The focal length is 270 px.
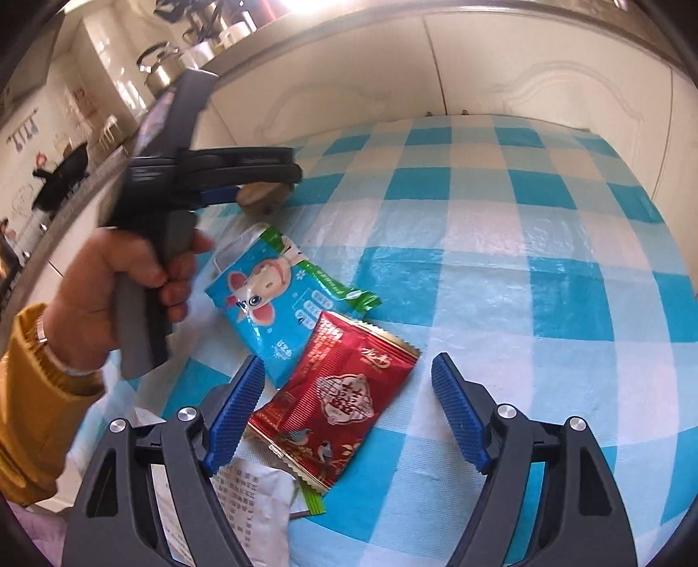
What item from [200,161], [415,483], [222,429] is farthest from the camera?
[200,161]

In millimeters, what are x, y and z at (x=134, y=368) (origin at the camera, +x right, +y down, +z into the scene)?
(-135, 49, 122)

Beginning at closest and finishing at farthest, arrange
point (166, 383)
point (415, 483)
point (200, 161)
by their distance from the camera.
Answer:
point (415, 483) → point (200, 161) → point (166, 383)

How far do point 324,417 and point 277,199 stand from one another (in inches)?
8.33

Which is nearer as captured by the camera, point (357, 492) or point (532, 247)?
point (357, 492)

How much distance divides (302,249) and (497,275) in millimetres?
142

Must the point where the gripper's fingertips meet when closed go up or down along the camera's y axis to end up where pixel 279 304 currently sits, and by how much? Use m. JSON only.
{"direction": "up", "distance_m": 0.027}

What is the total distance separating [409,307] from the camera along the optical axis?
0.482 feet

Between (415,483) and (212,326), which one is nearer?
(415,483)

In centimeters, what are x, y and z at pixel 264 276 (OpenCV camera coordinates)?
(-5.9, -0.9, 17.9)

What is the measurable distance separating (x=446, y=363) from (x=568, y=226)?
0.145 metres

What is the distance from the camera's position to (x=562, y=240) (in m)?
0.137

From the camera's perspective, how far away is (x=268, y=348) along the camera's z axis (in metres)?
0.145

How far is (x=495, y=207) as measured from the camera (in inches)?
6.83

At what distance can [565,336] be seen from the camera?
0.343 ft

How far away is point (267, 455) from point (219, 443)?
0.064 metres

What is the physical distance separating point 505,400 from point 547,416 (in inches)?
0.93

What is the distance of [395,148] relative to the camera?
0.275 metres

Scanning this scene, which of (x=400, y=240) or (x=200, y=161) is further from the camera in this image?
(x=400, y=240)

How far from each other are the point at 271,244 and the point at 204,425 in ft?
0.502

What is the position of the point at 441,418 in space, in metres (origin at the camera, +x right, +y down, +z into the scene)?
(0.041, 0.058, 0.106)

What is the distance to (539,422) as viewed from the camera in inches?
2.58

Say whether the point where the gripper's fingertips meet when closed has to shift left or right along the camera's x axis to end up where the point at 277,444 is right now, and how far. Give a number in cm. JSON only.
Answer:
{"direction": "left", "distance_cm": 3.4}

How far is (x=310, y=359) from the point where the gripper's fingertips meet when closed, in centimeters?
2.2

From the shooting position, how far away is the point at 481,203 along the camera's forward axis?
0.592 feet

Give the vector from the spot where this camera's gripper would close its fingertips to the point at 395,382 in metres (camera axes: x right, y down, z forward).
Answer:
(0.019, 0.006, -0.013)

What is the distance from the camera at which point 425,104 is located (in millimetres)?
305
